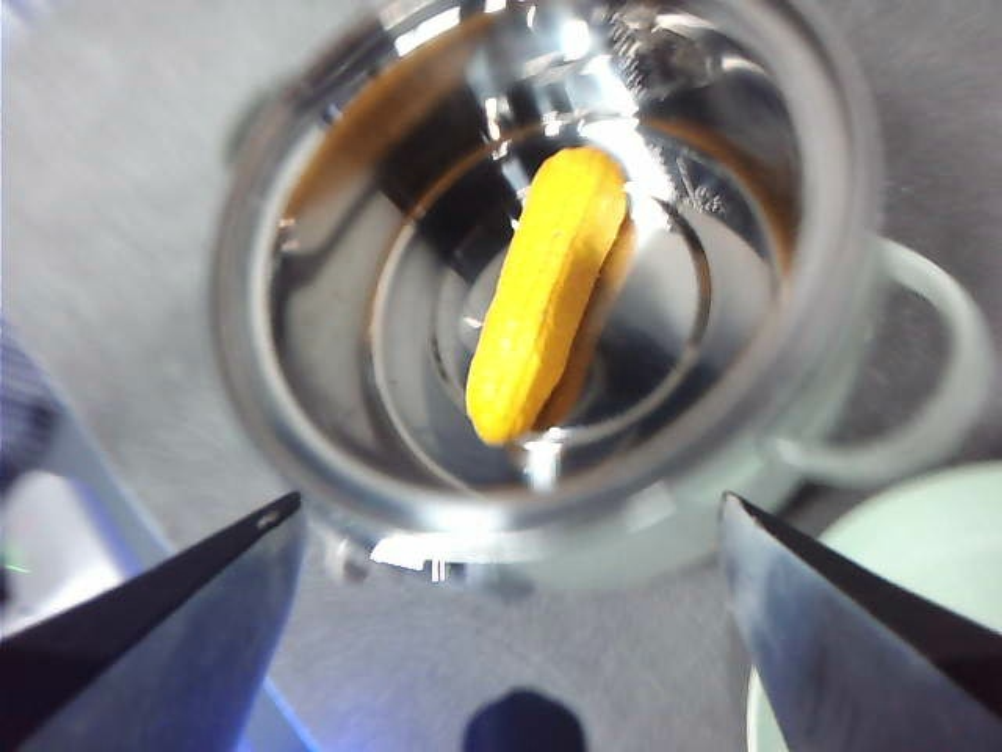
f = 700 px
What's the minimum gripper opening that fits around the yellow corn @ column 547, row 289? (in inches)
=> 1.6 in
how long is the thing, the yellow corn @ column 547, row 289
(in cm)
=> 13.7 cm
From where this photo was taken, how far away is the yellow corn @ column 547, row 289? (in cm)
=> 28.9 cm
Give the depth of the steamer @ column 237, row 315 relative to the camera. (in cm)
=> 26.2 cm
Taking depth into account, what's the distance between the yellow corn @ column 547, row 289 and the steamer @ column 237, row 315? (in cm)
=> 12.0 cm
